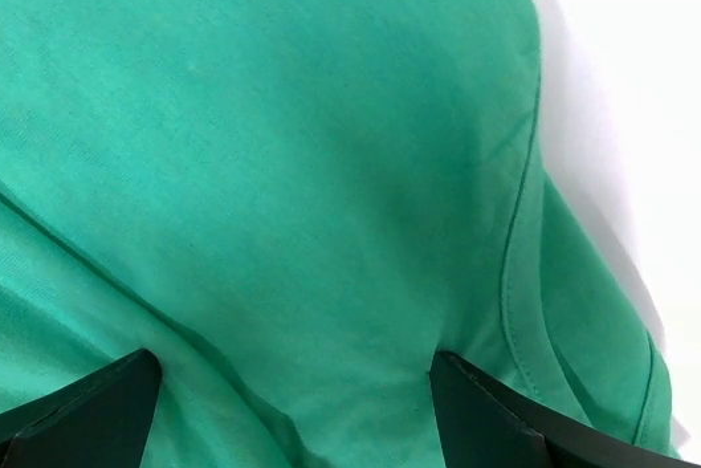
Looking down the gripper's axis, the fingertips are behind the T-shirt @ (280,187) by 15 mm.
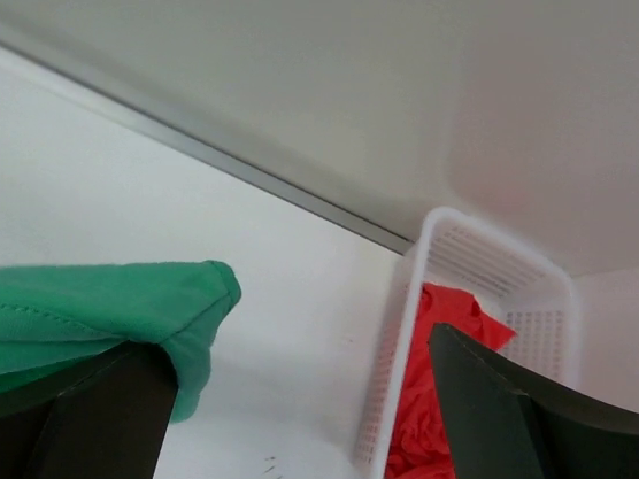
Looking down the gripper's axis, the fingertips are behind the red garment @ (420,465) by 71 mm.
